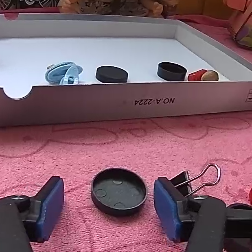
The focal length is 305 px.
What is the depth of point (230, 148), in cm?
23.8
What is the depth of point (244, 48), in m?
0.519
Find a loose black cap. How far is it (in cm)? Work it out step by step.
Pixel: (119, 191)
Opposite edges: (91, 192), (146, 192)
Size in the image = 146 - 91 = 55 px
Physical size ≈ 3.3 cm
Distance from the camera = focal length · physical size / size in the image = 305 · 3.3 / 55 = 18.3 cm
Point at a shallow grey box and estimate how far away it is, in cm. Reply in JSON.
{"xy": [121, 106], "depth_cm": 24.2}
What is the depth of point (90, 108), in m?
0.234
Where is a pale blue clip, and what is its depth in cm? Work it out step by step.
Pixel: (64, 73)
Opposite edges: (44, 73), (81, 73)
Size in the image = 81 - 44 = 37 px
Physical size ≈ 3.4 cm
Distance from the camera = focal length · physical size / size in the image = 305 · 3.4 / 37 = 28.0 cm
